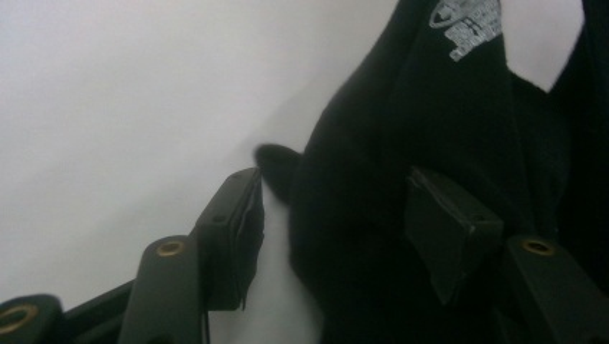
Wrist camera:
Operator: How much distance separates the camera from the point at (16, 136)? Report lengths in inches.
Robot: 4.7 inches
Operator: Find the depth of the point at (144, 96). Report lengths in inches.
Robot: 5.5 inches
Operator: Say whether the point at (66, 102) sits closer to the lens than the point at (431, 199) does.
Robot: no
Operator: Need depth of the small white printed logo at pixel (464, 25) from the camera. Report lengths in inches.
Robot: 3.7 inches
